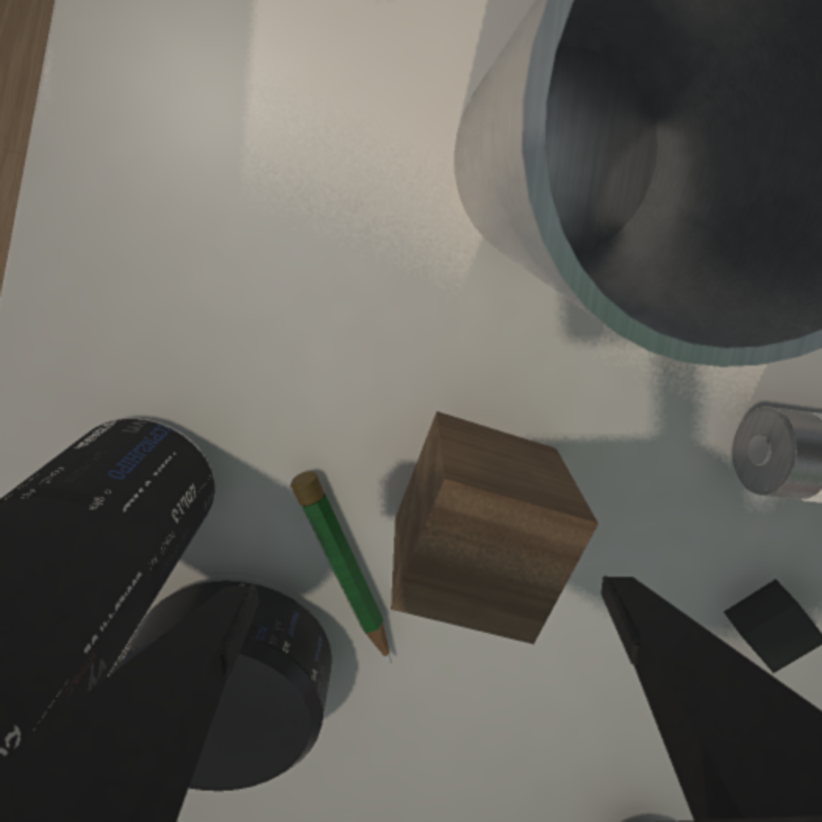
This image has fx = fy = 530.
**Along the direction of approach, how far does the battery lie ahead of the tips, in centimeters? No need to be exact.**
Close to 7 cm.

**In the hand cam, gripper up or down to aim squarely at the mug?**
Go up to aim at the mug.

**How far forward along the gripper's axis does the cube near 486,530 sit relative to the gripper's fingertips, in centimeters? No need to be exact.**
Looks like 4 cm.

